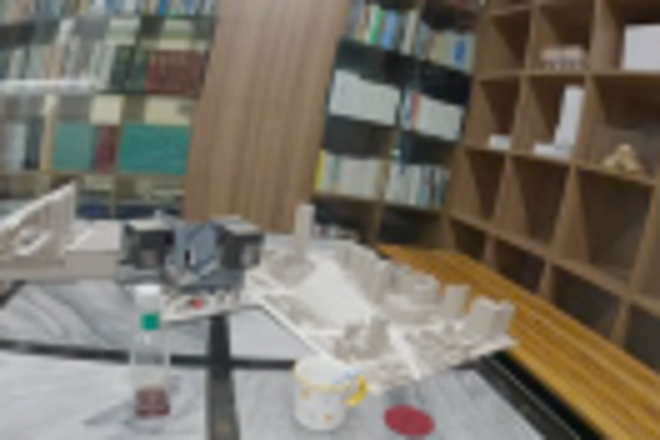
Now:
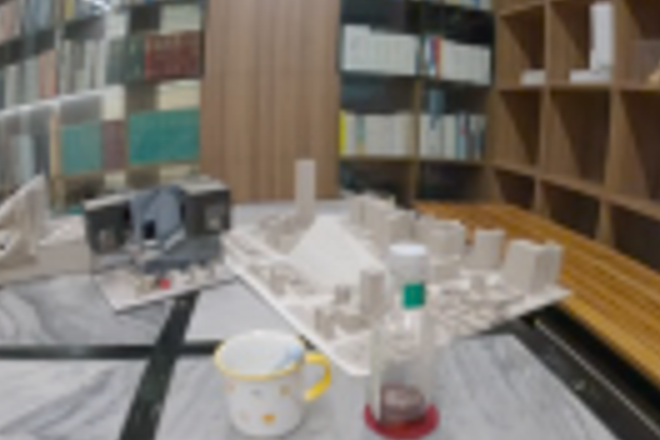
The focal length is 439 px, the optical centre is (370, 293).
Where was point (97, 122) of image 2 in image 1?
[92, 123]
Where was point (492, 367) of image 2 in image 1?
[463, 392]
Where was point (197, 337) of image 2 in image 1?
[240, 353]
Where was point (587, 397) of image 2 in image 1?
[531, 418]
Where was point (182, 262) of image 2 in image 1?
[212, 287]
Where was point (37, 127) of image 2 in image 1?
[33, 117]
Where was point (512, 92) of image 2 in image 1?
[477, 152]
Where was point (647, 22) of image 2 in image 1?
[613, 108]
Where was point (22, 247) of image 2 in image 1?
[49, 248]
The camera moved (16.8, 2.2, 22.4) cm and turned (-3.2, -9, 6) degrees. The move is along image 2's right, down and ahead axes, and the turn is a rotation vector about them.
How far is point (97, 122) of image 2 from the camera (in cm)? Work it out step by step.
Match in image 1: (92, 123)
Lens distortion: too large to triangulate
Depth by eye: about 197.6 cm
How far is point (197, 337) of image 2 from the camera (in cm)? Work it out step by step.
Match in image 1: (240, 353)
Lens distortion: too large to triangulate
Depth by eye: about 67.3 cm
